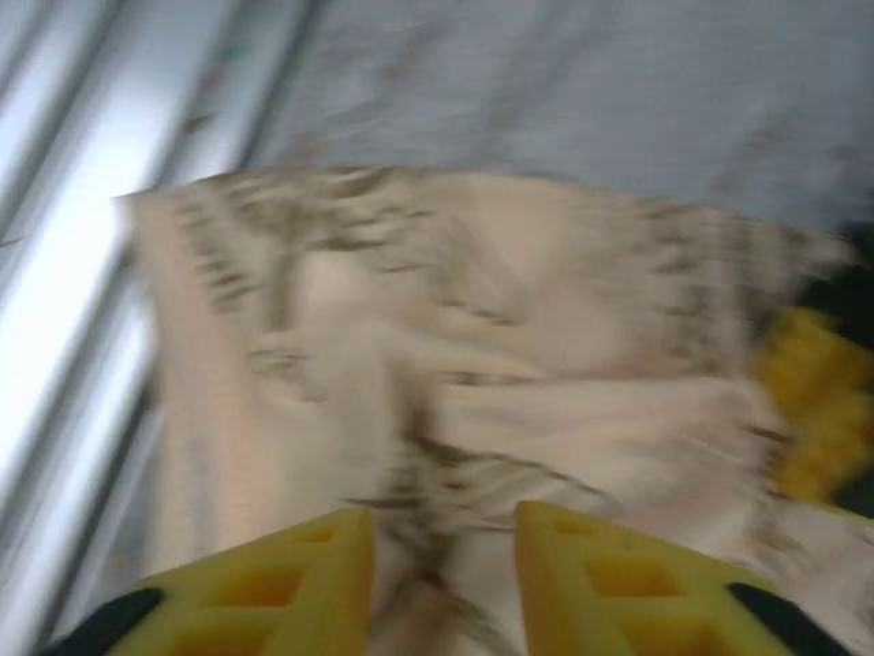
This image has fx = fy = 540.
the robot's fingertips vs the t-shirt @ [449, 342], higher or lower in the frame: Lower.
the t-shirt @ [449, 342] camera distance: 7.2in.
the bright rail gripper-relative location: Left: 3.8in, up: 1.0in and forward: 2.6in.
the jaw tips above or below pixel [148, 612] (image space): Above.
